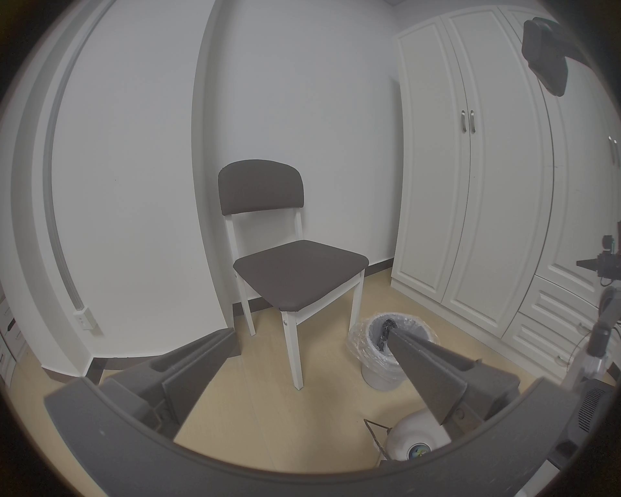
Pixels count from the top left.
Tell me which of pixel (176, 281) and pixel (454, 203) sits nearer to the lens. pixel (176, 281)
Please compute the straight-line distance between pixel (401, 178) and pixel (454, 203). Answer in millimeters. approximately 643 mm
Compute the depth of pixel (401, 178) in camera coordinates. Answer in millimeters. approximately 1196 mm
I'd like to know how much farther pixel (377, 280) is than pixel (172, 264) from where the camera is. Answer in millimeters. approximately 827 mm
